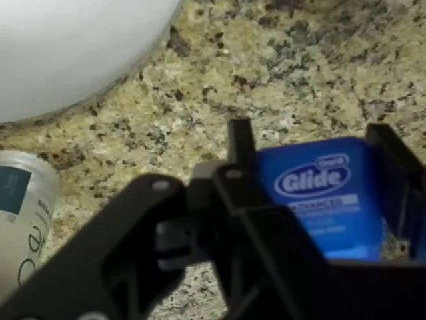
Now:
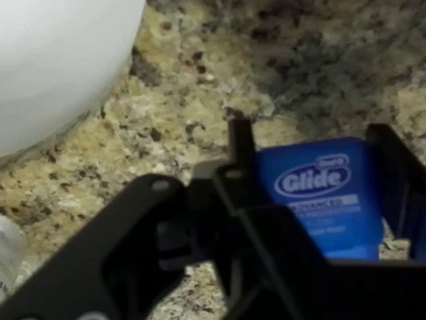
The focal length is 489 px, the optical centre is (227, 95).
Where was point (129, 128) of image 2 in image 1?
[159, 89]
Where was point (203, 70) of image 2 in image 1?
[221, 46]
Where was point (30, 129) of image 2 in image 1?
[78, 89]
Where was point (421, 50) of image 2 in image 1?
[373, 38]
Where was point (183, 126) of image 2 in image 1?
[200, 89]
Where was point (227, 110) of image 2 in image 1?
[234, 77]
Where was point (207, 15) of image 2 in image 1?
[230, 6]
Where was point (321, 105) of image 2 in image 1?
[303, 76]
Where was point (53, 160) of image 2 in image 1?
[95, 113]
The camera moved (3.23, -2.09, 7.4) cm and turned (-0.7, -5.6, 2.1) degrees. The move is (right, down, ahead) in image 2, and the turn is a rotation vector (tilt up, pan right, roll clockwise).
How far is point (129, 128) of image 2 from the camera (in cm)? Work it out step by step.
Same point in image 1: (159, 89)
Lens distortion: small
With the camera's turn undone = (159, 89) rotated by (0.7, 5.6, -2.1) degrees = (207, 85)
Disparity in x = 207 − 129 = 78 px
Pixels from centre = 207 − 227 = -20 px
Depth = (focal length × move right − pixels from centre × move ahead) ÷ disparity = (489 × 3.23 − (-20) × 7.4) ÷ 78 = (1579.47 − (-148)) ÷ 78 = 1727.47 ÷ 78 = 22.1 cm
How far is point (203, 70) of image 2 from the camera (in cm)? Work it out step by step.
Same point in image 1: (221, 46)
Lens distortion: small
With the camera's turn undone = (221, 46) rotated by (0.7, 5.6, -2.1) degrees = (267, 39)
Disparity in x = 267 − 203 = 64 px
Pixels from centre = 267 − 227 = 40 px
Depth = (focal length × move right − pixels from centre × move ahead) ÷ disparity = (489 × 3.23 − 40 × 7.4) ÷ 64 = (1579.47 − 296) ÷ 64 = 1283.47 ÷ 64 = 20.1 cm
